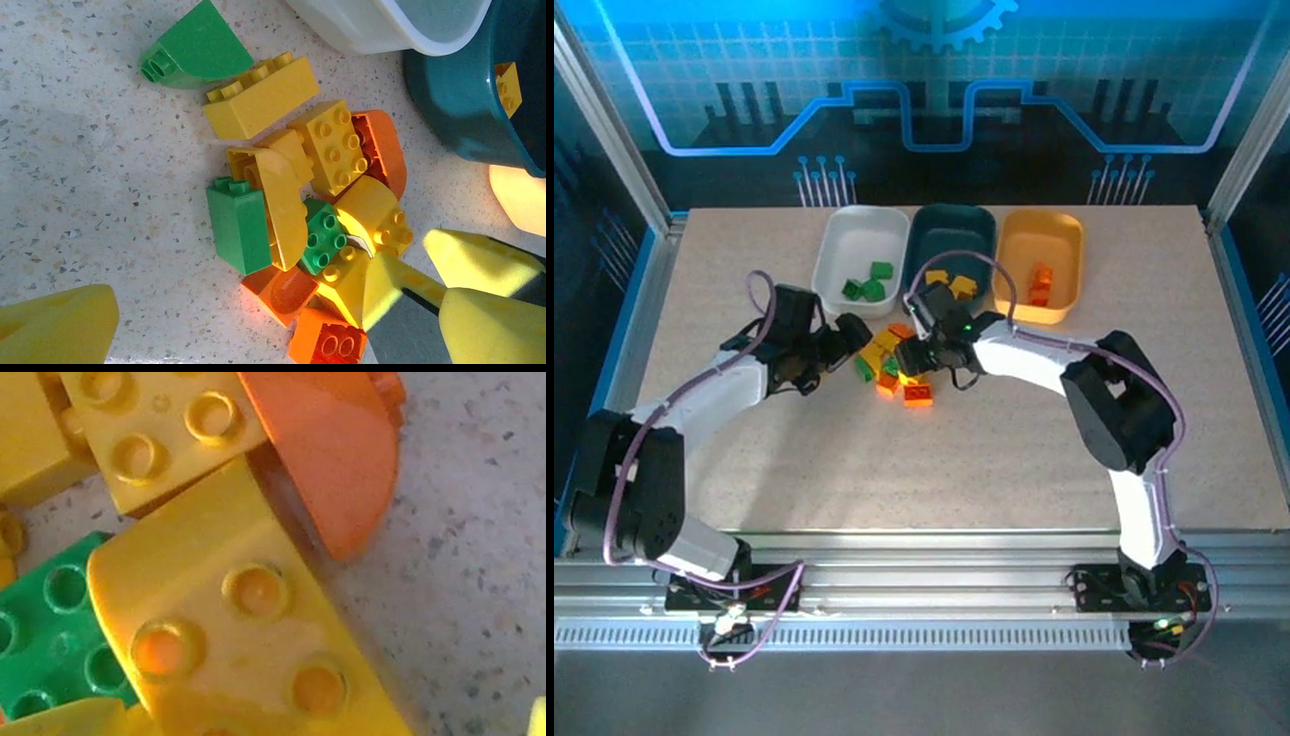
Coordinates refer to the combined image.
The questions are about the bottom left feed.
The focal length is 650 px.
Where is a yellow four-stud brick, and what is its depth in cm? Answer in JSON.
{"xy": [257, 665], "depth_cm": 9.3}
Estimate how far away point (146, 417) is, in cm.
12.0
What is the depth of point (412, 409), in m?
0.136
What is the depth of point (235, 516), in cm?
9.9
